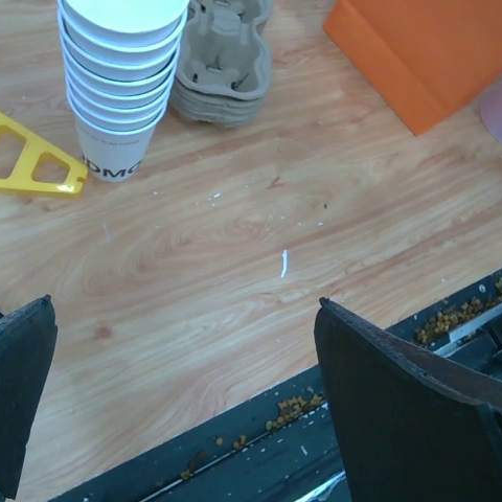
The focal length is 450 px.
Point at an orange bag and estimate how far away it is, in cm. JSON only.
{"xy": [431, 49], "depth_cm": 53.1}
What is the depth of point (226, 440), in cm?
43.0
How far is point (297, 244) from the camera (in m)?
0.513
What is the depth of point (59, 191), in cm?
46.1
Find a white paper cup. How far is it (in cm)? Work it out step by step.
Position in the image: (136, 25)
Edge pixels: (74, 23), (181, 23)
Span in pixels = 181 - 74 = 107 px
True span ≈ 6.9 cm
Depth = focal length × true span / span in pixels = 450 × 6.9 / 107 = 29.0 cm
